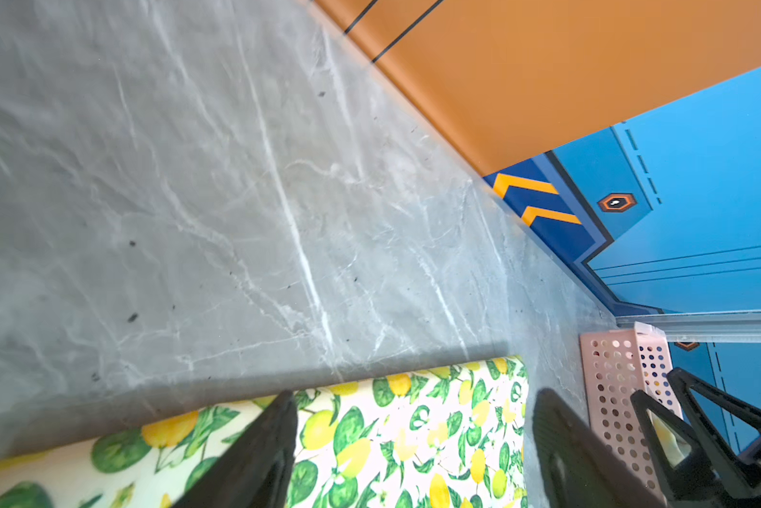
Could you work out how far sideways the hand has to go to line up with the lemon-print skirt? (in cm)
0.8cm left.
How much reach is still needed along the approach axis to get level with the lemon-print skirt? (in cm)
7.6cm.
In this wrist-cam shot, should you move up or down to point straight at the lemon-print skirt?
Down.
